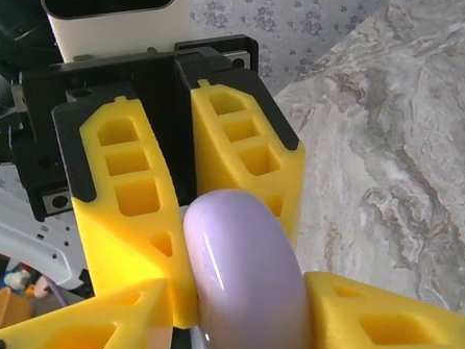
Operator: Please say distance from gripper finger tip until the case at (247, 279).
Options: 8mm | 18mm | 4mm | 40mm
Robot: 18mm
